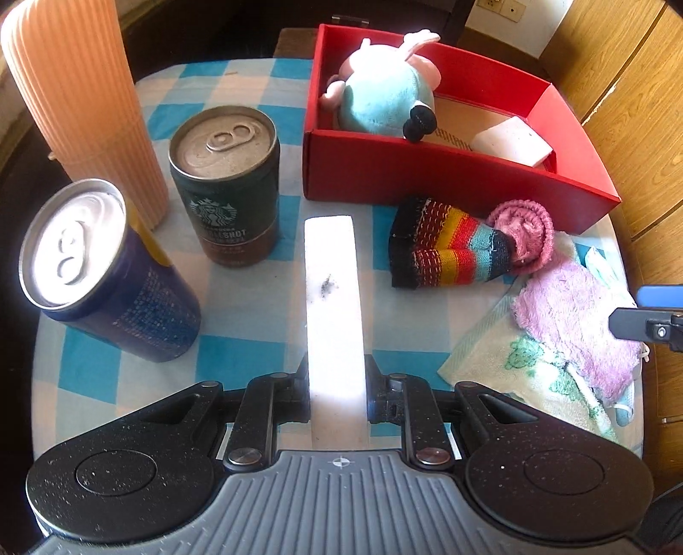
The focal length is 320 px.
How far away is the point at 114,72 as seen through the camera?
0.096 m

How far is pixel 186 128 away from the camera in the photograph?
12.8 centimetres

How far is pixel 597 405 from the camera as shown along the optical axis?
0.160m

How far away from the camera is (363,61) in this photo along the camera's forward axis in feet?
0.698

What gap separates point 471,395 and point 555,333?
156mm

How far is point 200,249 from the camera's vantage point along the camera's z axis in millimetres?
202

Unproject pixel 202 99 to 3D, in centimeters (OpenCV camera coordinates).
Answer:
(-13.7, -18.9, 25.7)

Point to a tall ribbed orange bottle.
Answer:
(81, 98)

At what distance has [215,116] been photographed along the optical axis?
0.133 m

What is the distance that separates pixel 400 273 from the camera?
7.66 inches

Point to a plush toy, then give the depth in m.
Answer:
(384, 103), 0.183 m

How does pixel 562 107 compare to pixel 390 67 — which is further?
pixel 562 107

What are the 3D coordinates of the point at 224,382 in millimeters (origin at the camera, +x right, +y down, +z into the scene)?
(-69, 56, 176)

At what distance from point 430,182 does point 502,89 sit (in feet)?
0.721

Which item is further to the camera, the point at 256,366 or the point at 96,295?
the point at 256,366

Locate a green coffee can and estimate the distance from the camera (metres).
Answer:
(226, 188), 0.127 metres

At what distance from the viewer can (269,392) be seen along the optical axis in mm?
85

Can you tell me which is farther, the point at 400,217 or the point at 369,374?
the point at 400,217

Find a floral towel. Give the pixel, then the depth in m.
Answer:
(529, 376), 0.190 m

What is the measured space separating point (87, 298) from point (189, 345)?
0.100m

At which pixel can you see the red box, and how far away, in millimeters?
(453, 184), 205 millimeters

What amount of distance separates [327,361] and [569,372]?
188 millimetres

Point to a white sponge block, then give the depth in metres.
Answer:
(333, 299), 0.111 metres
